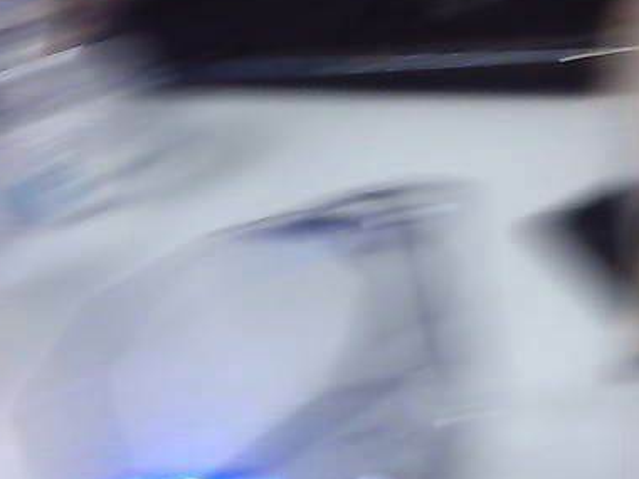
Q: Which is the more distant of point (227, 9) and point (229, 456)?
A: point (227, 9)
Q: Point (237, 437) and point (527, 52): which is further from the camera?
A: point (527, 52)
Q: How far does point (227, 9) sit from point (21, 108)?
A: 0.179 meters
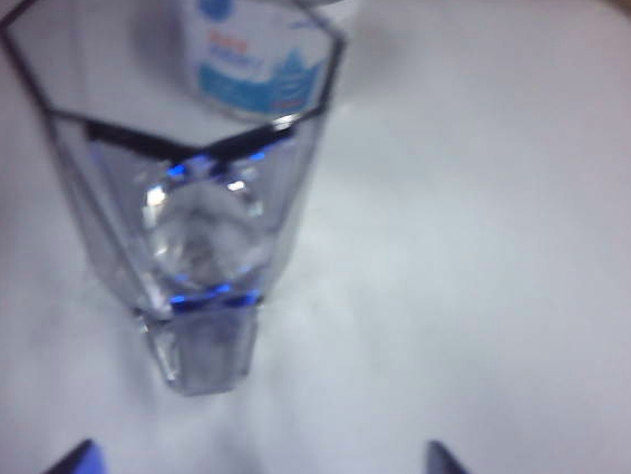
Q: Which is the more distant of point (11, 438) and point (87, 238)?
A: point (87, 238)
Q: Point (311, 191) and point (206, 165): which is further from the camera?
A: point (311, 191)
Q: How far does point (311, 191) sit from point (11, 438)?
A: 0.151 meters
